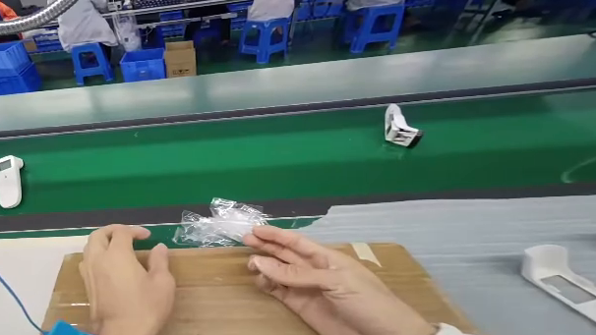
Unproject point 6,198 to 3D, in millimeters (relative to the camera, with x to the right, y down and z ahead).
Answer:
(-408, 65, 333)

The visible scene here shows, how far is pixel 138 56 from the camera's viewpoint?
2.667m

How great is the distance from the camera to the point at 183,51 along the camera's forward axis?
9.260ft

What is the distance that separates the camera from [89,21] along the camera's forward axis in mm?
2508

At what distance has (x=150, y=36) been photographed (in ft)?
12.370

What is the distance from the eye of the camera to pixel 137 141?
55.4cm

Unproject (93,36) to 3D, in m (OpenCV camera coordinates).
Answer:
(-1.902, -1.830, 2.652)

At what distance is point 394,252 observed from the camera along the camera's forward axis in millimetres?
399

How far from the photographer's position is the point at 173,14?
13.713ft

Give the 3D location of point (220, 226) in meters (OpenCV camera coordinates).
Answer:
(-0.083, 0.094, 0.374)

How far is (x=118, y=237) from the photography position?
0.839 feet

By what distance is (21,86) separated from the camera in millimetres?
2431
